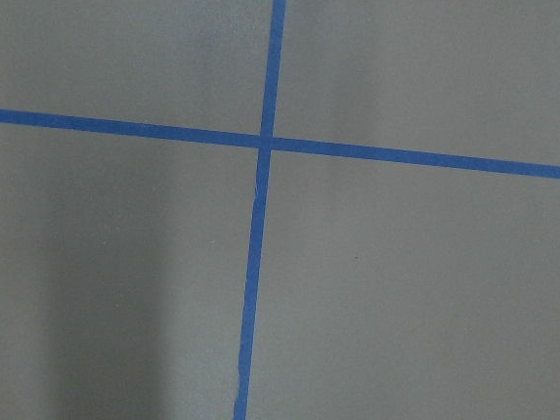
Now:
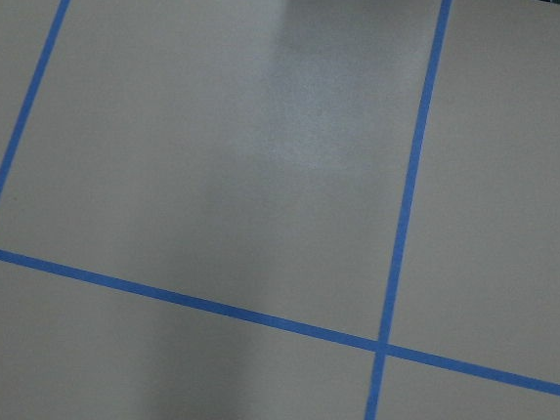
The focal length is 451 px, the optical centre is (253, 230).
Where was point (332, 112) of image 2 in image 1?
out of view
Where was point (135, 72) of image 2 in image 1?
out of view
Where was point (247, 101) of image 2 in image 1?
out of view
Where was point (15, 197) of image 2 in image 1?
out of view
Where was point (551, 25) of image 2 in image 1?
out of view
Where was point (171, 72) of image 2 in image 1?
out of view
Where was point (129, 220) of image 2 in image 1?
out of view
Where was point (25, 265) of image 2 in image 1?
out of view
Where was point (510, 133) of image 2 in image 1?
out of view
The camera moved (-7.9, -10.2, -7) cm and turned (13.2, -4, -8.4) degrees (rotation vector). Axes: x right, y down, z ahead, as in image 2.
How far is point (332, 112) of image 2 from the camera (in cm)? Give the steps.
In image 1: out of view, so can't triangulate
Estimated depth ≈ 46.4 cm
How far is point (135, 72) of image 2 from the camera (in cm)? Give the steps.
In image 1: out of view, so can't triangulate
Estimated depth ≈ 47.3 cm
